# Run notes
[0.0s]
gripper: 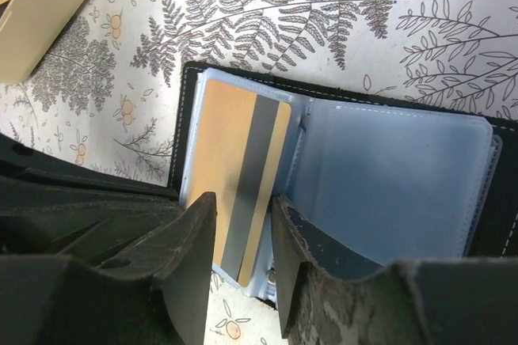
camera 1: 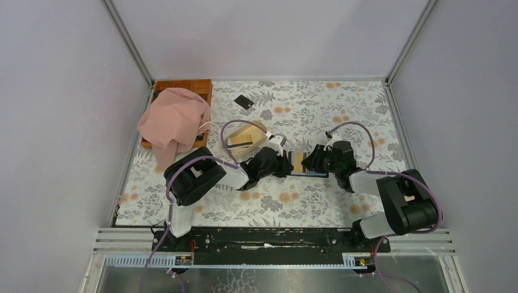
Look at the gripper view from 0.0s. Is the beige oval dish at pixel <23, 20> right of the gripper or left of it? Left!
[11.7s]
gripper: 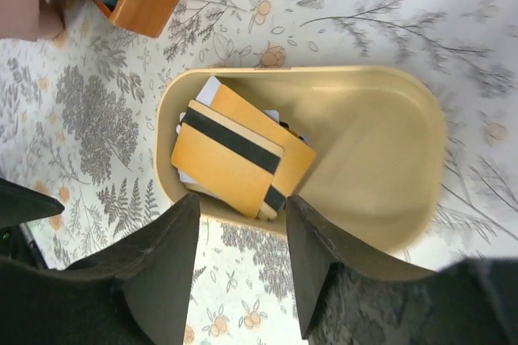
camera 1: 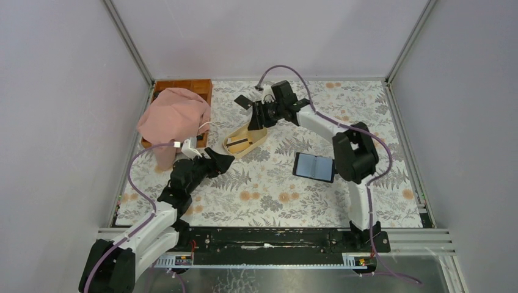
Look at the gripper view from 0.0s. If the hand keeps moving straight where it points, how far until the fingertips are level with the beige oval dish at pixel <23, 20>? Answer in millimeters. 142 mm or so.
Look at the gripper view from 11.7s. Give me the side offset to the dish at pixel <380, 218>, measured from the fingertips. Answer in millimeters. 84 mm right, more or less.
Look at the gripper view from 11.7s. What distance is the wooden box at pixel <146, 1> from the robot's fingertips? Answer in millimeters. roughly 204 mm
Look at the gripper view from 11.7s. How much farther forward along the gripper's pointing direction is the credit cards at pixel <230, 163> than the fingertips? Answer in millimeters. Something like 68 mm.
